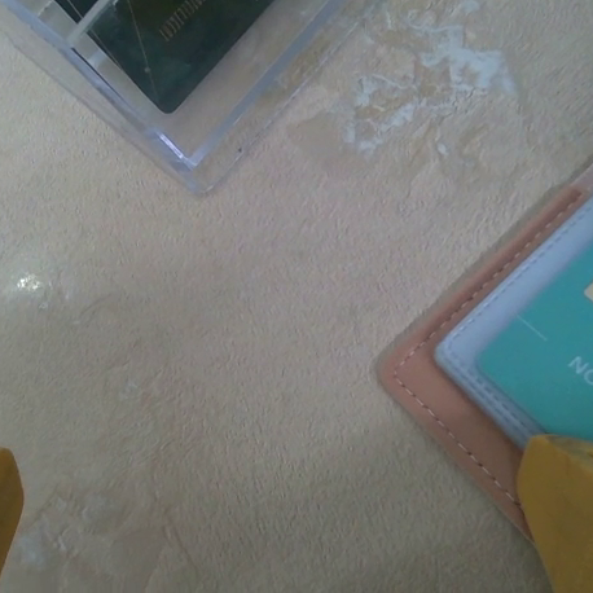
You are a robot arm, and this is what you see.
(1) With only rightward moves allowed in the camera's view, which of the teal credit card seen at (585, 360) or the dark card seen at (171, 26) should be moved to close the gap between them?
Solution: the dark card
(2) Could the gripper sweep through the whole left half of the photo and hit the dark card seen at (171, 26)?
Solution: yes
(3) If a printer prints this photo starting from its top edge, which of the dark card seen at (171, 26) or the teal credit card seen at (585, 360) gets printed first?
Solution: the dark card
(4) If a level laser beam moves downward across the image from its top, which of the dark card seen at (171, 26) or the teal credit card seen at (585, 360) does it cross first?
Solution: the dark card
